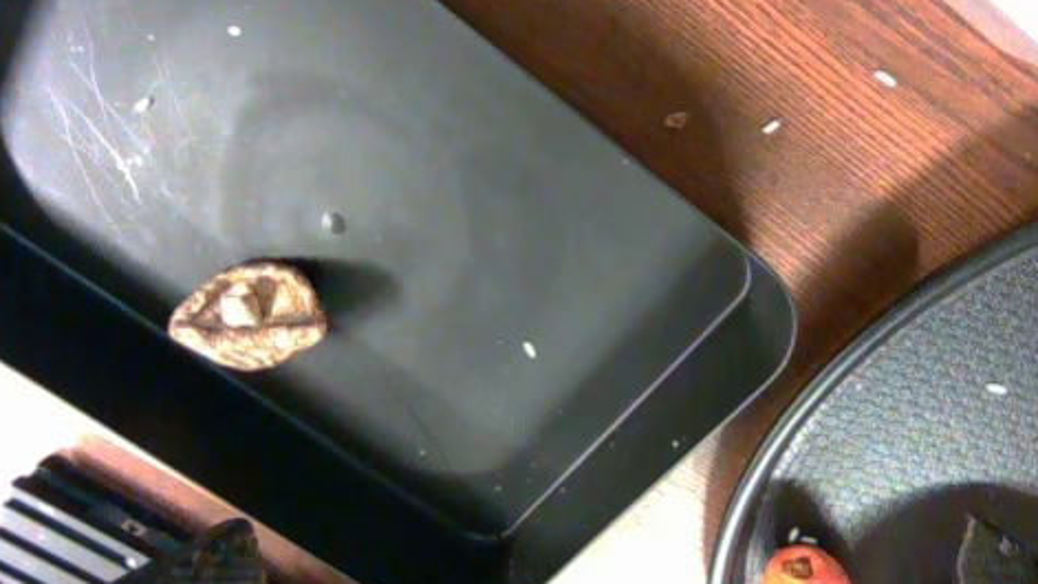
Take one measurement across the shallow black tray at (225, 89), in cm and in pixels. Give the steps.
Actual span ≈ 17.7 cm
Edges: (154, 452), (434, 3)
Apparent span = √((434 - 154)² + (452 - 3)²) = 529 px
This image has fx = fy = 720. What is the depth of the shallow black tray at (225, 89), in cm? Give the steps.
Depth = focal length · actual span / apparent span = 720 · 17.7 / 529 = 24.1 cm
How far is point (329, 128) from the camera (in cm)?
23.1
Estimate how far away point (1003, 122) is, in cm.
21.4
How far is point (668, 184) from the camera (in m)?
0.229
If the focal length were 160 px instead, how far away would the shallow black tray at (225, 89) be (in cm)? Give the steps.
Depth = focal length · actual span / apparent span = 160 · 17.7 / 529 = 5.4 cm
